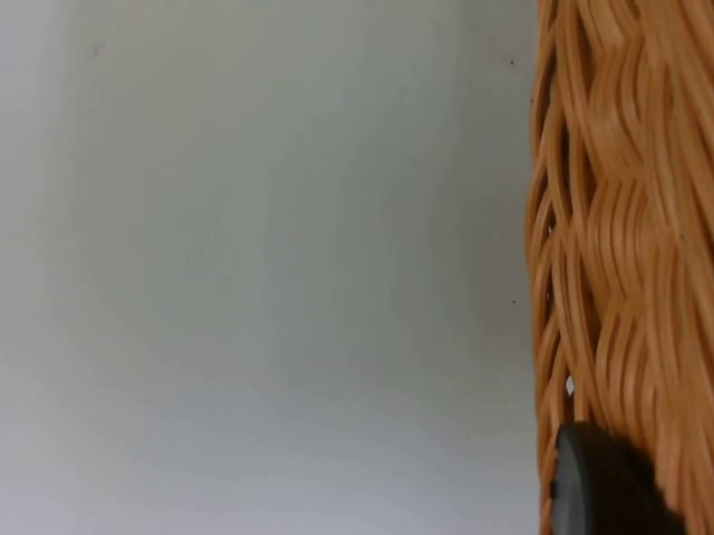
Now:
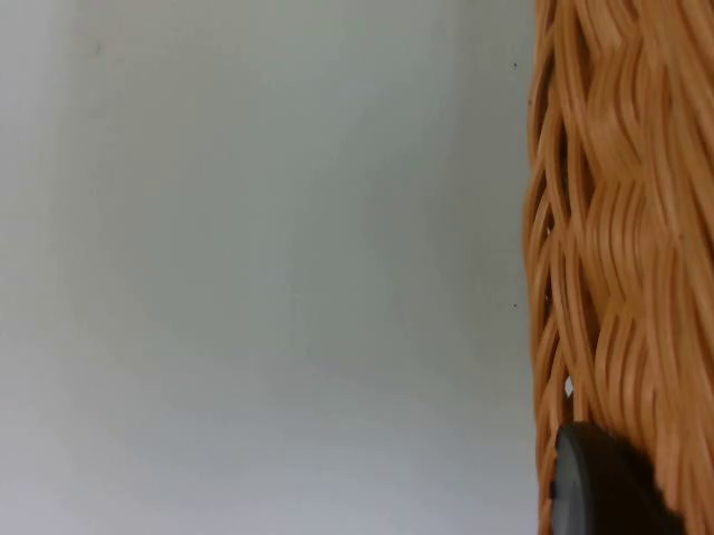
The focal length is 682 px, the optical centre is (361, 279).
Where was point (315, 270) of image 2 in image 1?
[314, 268]
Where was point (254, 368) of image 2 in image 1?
[254, 366]
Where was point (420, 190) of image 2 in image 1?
[418, 187]
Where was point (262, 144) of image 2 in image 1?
[261, 142]
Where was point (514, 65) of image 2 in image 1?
[512, 62]
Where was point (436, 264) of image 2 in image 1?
[435, 261]
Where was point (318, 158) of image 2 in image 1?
[316, 157]
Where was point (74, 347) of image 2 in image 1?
[74, 346]
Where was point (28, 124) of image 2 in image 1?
[27, 124]
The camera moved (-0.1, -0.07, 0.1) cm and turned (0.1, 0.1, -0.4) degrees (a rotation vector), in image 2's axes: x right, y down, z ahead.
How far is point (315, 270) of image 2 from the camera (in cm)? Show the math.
In image 1: (314, 268)
Lens distortion: small
Corrected for the turn = (314, 268) rotated by (-0.1, -0.1, 0.4) degrees = (313, 269)
Parallax in x = 313 - 315 = -2 px, too small to triangulate
Depth by eye ≈ 28.8 cm
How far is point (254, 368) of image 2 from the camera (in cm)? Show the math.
In image 1: (254, 366)
Lens distortion: small
Corrected for the turn = (254, 366) rotated by (-0.1, -0.1, 0.4) degrees = (252, 366)
Parallax in x = 252 - 254 = -2 px, too small to triangulate
Depth by eye ≈ 27.3 cm
